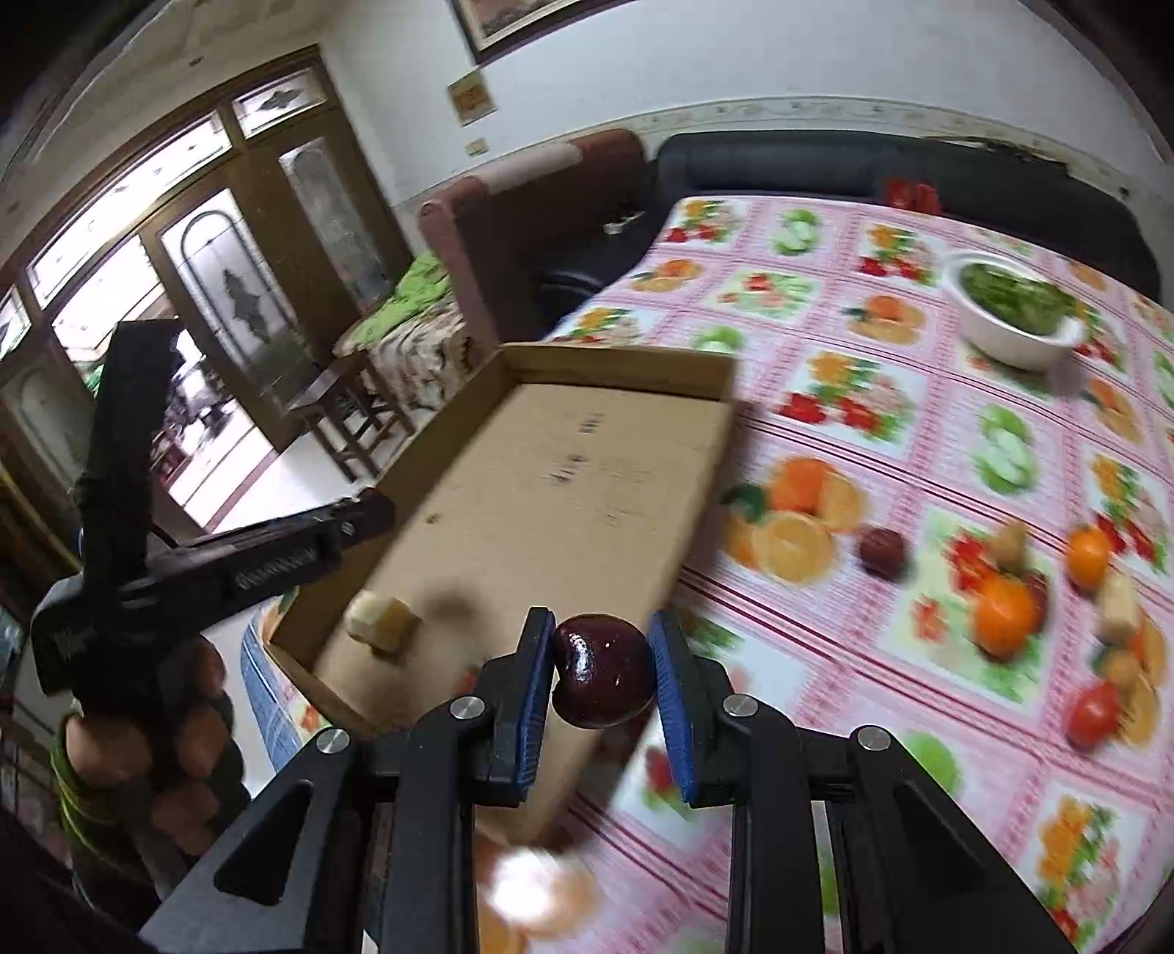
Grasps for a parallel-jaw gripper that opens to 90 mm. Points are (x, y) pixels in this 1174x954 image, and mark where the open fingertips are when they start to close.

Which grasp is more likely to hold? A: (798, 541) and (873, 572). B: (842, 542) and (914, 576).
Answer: B

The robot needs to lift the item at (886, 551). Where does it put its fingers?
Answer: [[869, 515], [889, 602]]

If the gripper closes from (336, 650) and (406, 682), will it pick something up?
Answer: No

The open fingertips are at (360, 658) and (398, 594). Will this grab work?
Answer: Yes

